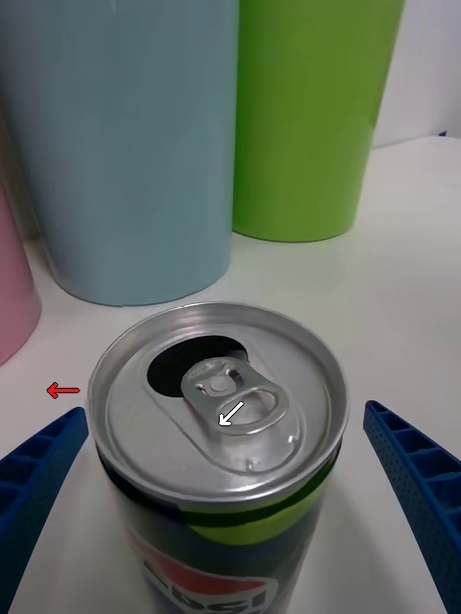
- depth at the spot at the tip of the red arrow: 20.9 cm.
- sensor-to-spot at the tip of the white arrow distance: 7.1 cm.
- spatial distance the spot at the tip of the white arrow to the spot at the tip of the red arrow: 17.2 cm.
